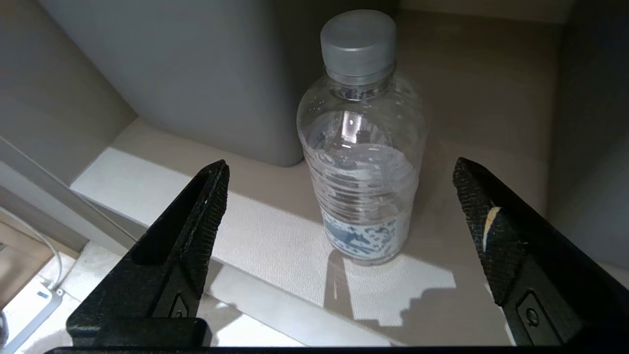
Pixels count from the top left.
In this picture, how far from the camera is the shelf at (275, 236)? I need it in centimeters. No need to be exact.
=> 30 centimeters
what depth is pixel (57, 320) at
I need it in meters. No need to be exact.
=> 0.76 meters
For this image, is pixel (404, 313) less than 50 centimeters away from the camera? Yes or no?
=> Yes
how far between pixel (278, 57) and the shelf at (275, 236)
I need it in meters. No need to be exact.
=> 0.16 meters
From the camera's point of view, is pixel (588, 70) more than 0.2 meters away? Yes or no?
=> Yes
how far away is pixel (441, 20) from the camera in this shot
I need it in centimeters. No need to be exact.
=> 47 centimeters
